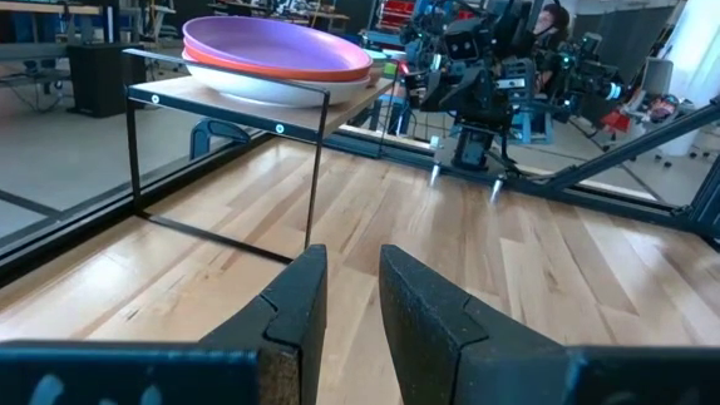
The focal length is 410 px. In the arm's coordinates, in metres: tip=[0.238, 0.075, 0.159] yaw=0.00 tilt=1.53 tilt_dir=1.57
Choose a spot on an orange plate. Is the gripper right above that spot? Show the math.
Orange plate: at (309, 75)
Where the gripper would land: below the picture
Offset right in the picture: about -0.025 m
Offset up in the picture: about 0.280 m
Picture right, in the arm's axes = (cos(yaw), sin(yaw)) = (cos(0.00), sin(0.00)) = (1.000, 0.000)
Picture up, in the arm's axes = (-sin(yaw), cos(yaw)) = (0.000, 1.000)
Move = offset right * picture right + offset up * picture up = -0.025 * (1.000, 0.000) + 0.280 * (0.000, 1.000) = (-0.025, 0.280) m
Target = tip + move = (0.238, 0.075) + (-0.025, 0.280) = (0.213, 0.355) m
Distance to move = sqrt((-0.025)^2 + 0.280^2) = 0.281 m
Lined up (within 0.02 m)? 0.281 >= 0.02, so no
